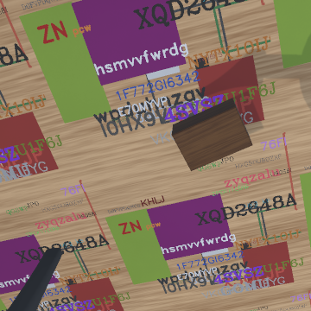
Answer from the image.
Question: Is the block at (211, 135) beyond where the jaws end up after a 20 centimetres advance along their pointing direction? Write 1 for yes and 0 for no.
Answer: 0

